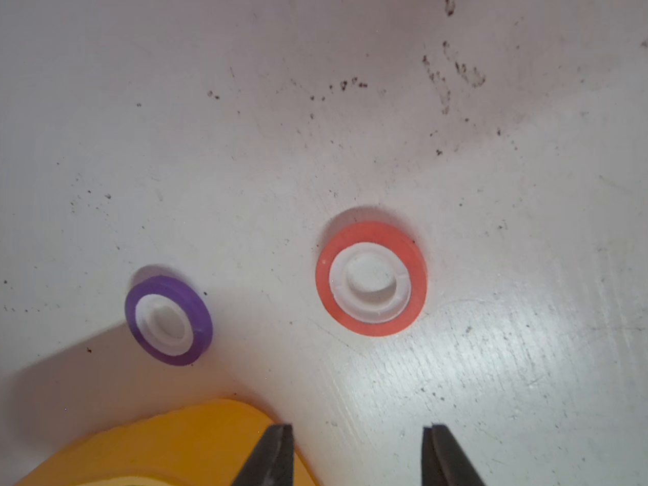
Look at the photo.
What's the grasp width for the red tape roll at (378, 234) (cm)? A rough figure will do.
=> Probably around 6 centimetres.
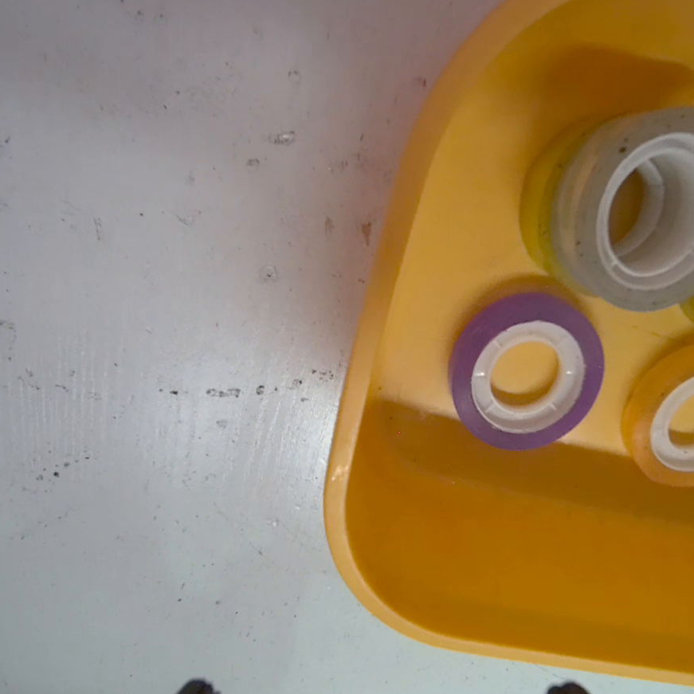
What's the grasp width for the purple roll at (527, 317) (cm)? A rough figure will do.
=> Probably around 5 centimetres.
